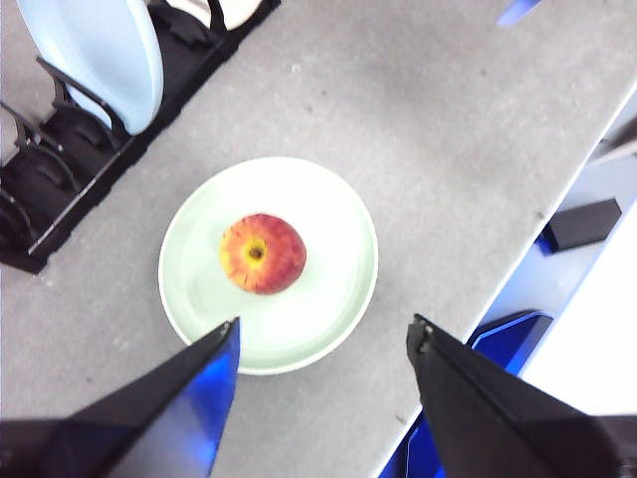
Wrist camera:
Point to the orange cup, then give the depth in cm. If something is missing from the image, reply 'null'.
null
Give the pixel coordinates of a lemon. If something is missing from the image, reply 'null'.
null
If I'm looking through this camera, how far away is the spot at 64,110 in cm?
Somewhere near 49.8 centimetres.
Where in the image can you see a plate? If something is missing from the image, reply 'null'.
328,299
Give a pixel on the apple, and its distance along the optical axis in cm. If something is missing from the image, reply 'null'.
264,254, 37.7 centimetres
